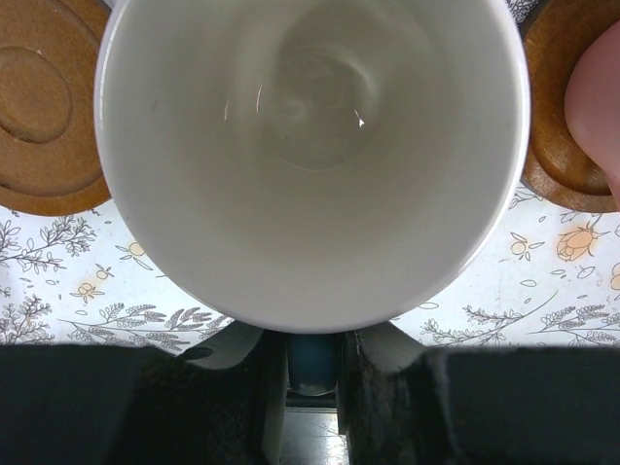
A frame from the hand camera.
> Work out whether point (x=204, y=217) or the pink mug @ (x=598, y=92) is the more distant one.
The pink mug @ (x=598, y=92).
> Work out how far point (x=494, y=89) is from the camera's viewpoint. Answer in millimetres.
77 millimetres.
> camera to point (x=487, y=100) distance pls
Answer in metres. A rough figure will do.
0.08 metres.
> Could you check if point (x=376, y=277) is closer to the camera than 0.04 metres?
No.
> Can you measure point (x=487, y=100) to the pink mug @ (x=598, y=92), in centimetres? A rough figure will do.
10 centimetres.
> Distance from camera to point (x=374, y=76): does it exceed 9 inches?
No.
